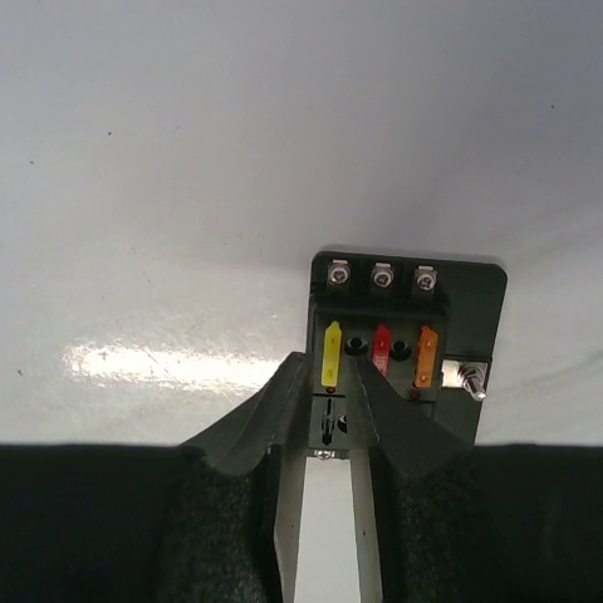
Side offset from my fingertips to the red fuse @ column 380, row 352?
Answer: Approximately 2.0 centimeters to the right.
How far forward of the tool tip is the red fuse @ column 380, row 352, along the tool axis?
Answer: 1.3 centimeters from the fingertips.
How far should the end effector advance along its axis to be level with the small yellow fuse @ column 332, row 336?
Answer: 2.0 centimeters or so.
